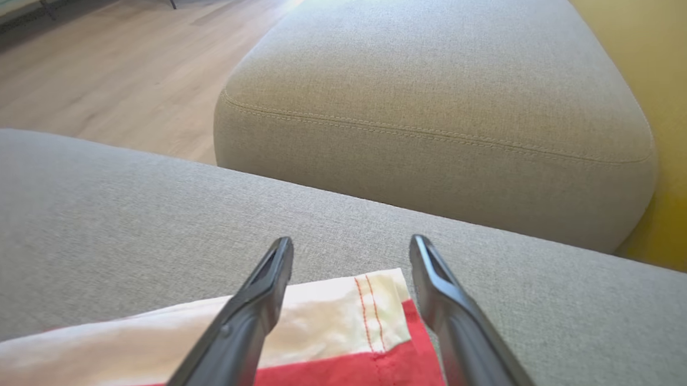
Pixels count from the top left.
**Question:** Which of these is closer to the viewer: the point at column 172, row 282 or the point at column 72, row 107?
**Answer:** the point at column 172, row 282

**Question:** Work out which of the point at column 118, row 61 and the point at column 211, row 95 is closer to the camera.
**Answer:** the point at column 211, row 95

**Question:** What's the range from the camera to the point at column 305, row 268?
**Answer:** 16.5 centimetres

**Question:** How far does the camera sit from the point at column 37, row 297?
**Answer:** 16.6 centimetres

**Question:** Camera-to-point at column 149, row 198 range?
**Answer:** 23.0 centimetres

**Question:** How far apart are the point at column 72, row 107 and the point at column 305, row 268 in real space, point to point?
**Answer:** 165.5 centimetres

